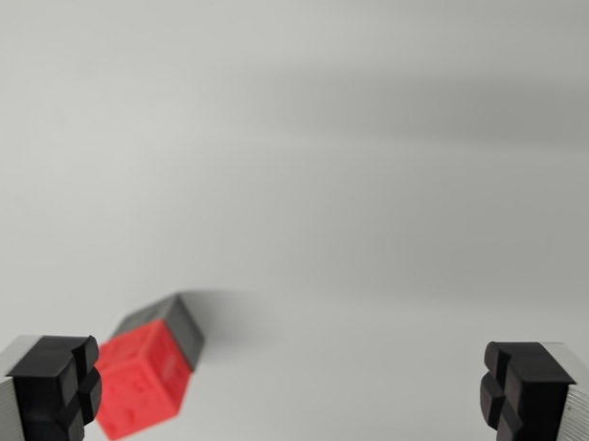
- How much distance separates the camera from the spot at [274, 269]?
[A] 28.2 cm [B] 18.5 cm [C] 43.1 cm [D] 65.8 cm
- C
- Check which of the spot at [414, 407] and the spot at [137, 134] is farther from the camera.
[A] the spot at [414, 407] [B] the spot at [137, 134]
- A
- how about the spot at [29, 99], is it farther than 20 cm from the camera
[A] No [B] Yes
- B
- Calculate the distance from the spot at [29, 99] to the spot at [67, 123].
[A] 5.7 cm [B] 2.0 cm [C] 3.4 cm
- C
